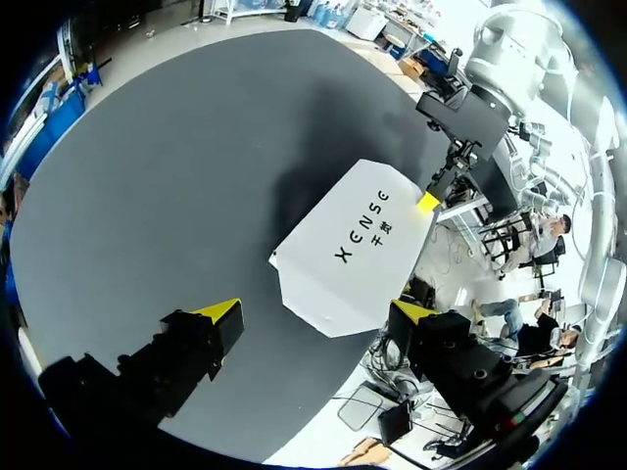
Give me the depth of the spot at pixel (201, 203).
A) 15.8 cm
B) 23.6 cm
B)
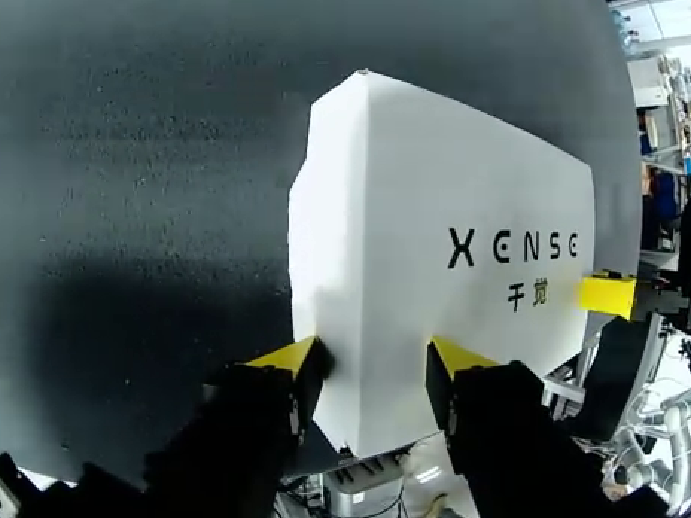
Give me the depth of the spot at pixel (155, 292).
A) 7.0 cm
B) 10.9 cm
B)
